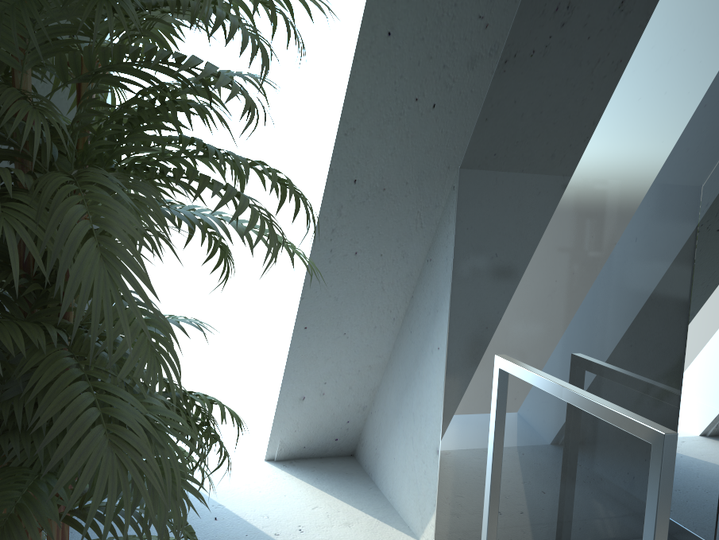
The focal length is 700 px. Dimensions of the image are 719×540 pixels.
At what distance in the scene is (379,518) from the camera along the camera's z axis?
277 cm

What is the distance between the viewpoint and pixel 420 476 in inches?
103

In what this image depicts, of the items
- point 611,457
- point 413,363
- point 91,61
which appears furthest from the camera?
point 413,363

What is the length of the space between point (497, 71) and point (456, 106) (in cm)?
16

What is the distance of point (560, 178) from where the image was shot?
177cm

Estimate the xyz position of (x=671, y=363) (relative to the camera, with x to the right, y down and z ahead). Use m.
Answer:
(0.61, 0.18, 1.37)

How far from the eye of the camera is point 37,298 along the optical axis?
3.93 feet

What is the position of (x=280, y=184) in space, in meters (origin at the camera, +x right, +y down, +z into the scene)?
(-0.14, -0.15, 1.26)

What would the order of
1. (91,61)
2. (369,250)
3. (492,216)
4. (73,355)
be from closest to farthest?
(73,355) → (91,61) → (492,216) → (369,250)

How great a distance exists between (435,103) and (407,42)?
0.75 feet

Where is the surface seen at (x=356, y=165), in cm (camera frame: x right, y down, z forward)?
(-1, -34, 227)

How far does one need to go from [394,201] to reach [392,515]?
4.19ft

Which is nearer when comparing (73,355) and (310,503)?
(73,355)

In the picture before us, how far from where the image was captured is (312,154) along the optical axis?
8.15 ft

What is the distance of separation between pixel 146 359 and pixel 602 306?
1.02 metres

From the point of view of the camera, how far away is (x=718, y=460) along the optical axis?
1.25 meters

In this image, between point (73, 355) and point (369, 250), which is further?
point (369, 250)

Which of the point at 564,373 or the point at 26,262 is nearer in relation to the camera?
the point at 26,262

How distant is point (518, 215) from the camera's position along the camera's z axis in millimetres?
1966

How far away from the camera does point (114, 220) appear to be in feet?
2.85

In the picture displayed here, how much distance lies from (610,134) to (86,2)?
1.10 m

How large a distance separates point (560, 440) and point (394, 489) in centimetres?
129

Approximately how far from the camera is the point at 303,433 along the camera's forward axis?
3240 millimetres
